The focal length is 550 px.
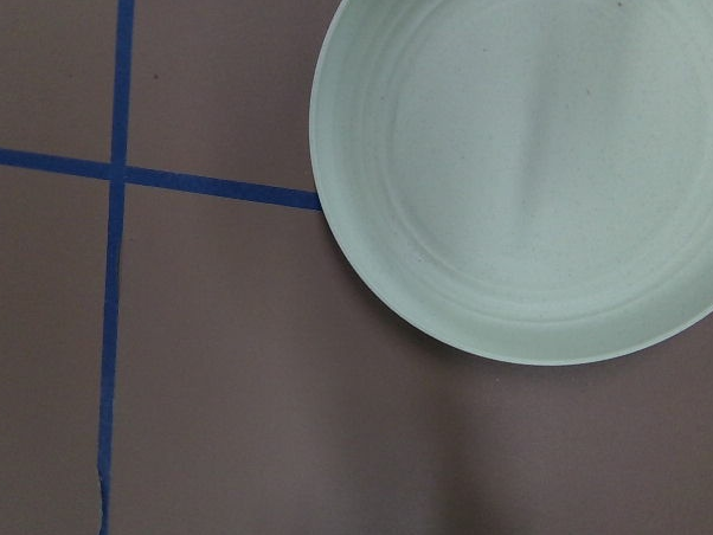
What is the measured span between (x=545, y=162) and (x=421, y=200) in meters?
0.07

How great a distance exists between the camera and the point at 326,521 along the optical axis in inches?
13.56

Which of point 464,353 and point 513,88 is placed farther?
point 464,353

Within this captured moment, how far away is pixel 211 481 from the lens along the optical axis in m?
0.35

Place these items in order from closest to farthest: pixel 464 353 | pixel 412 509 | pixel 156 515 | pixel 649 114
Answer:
pixel 649 114 → pixel 464 353 → pixel 412 509 → pixel 156 515

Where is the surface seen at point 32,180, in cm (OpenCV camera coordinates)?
(-19.9, -5.4, 33.7)

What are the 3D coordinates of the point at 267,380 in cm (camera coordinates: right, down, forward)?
(-5.5, 6.9, 33.4)

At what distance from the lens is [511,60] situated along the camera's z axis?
275 mm

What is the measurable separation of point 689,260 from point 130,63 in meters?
0.32

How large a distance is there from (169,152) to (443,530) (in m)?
0.28

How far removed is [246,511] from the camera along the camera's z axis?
0.35 m

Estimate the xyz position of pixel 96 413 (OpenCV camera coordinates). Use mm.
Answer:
(-170, 96, 358)

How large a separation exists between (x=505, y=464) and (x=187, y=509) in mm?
207

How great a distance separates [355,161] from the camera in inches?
11.23

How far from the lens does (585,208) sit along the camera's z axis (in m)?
0.28

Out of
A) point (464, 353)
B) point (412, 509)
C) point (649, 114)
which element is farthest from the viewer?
point (412, 509)

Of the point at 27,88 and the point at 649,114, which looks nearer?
the point at 649,114

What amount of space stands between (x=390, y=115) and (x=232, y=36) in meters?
0.10

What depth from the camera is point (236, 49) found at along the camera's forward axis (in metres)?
0.30

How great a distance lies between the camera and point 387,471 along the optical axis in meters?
0.33

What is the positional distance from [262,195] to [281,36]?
0.09m

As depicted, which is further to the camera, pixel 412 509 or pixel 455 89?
pixel 412 509

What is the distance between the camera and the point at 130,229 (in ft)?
1.09
